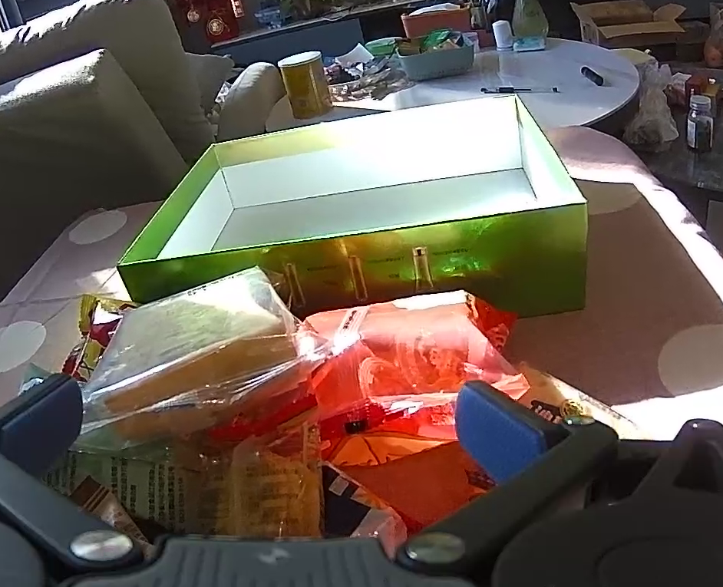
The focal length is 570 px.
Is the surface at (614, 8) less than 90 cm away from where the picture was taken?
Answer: no
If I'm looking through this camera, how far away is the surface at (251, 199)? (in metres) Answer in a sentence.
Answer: Relative to the camera, the surface at (251, 199) sits at a depth of 0.511 m.
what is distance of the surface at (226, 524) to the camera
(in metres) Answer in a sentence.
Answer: The depth of the surface at (226, 524) is 0.191 m.
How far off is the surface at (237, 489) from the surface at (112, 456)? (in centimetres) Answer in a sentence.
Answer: The 3D distance between the surface at (112, 456) and the surface at (237, 489) comes to 6.8 cm.
